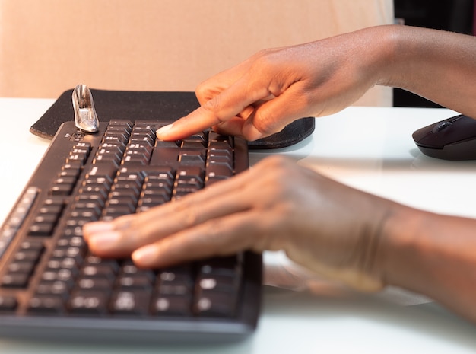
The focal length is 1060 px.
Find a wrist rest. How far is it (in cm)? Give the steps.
Pixel: (155, 111)
Endpoints: (52, 104), (312, 127)
Size in the image = √((312 − 52)² + (127 − 104)²) = 261 px
Physical size ≈ 23.0 cm
Depth = focal length × physical size / size in the image = 1060 × 23.0 / 261 = 93.4 cm
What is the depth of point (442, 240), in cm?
60.1
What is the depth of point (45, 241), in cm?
60.7
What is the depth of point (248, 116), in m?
0.850
